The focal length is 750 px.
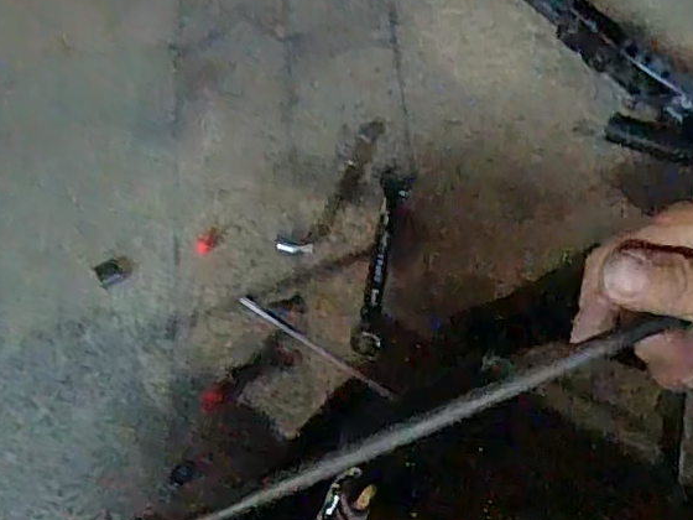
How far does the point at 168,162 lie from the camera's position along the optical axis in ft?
2.092

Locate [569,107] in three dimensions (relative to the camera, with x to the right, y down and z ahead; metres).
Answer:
(0.201, -0.137, 0.666)

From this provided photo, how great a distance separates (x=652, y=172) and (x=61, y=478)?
525 millimetres

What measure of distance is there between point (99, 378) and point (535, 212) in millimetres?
373

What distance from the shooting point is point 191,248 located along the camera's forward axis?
1.983 ft

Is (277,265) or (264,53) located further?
(264,53)

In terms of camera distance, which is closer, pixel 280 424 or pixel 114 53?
pixel 280 424

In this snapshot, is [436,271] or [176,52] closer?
[436,271]

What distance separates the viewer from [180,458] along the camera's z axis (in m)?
0.536

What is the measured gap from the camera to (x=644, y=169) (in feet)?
2.078

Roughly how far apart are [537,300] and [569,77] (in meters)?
0.228

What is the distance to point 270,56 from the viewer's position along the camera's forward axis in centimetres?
67.9

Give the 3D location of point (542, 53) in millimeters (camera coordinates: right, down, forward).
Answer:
(183, -192, 693)

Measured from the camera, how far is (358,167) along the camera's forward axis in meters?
0.640

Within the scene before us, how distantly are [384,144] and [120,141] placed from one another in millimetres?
227

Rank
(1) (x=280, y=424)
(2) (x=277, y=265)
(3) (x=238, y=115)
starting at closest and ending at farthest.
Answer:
(1) (x=280, y=424) < (2) (x=277, y=265) < (3) (x=238, y=115)

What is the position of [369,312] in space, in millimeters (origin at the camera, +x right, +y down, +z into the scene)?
(18, 41, 581)

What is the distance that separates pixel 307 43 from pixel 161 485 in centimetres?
39.7

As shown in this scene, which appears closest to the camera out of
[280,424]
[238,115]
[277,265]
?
[280,424]

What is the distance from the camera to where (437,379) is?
0.552 metres

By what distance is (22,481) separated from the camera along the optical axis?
1.732 ft

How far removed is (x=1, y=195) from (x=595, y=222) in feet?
1.614

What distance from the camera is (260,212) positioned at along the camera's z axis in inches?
24.28
